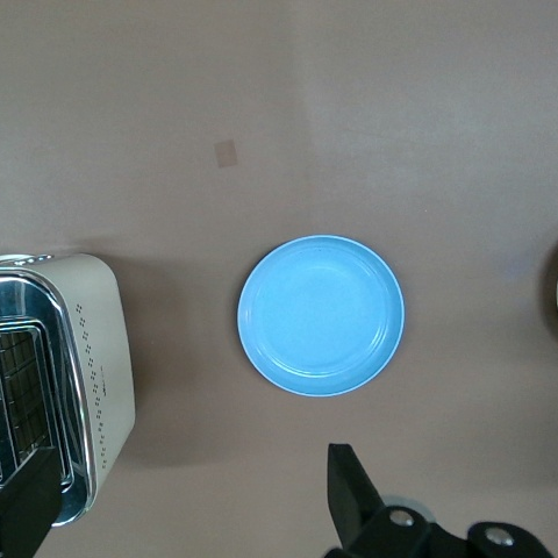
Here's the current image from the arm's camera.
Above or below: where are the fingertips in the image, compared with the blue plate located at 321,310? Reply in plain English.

The fingertips appear below the blue plate located at 321,310 in the image.

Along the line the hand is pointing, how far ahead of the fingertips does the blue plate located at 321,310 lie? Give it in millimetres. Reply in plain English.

Projected onto the approach axis, the distance from the fingertips to the blue plate located at 321,310 comes to 390 mm.

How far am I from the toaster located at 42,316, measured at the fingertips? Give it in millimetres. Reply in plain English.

Right now, the toaster located at 42,316 is 268 mm from the gripper tips.

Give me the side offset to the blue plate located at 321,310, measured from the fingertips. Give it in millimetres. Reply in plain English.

The TCP must translate sideways to align with the blue plate located at 321,310, by 127 mm right.

